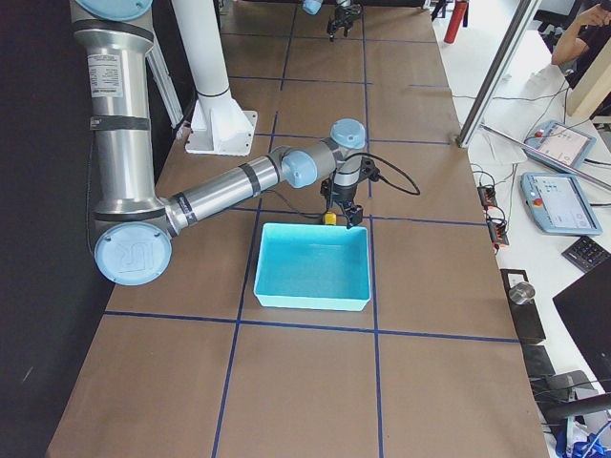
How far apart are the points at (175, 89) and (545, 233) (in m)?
1.496
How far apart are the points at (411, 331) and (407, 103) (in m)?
1.064
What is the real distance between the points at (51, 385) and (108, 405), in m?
0.224
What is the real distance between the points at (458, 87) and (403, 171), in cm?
82.9
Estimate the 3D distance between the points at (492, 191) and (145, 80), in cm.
126.5
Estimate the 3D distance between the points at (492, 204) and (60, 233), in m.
1.452
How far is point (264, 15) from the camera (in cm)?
207.2
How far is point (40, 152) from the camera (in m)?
0.840
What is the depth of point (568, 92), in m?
1.744
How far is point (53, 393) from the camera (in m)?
0.996
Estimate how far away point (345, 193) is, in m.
0.885
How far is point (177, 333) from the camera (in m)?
1.005
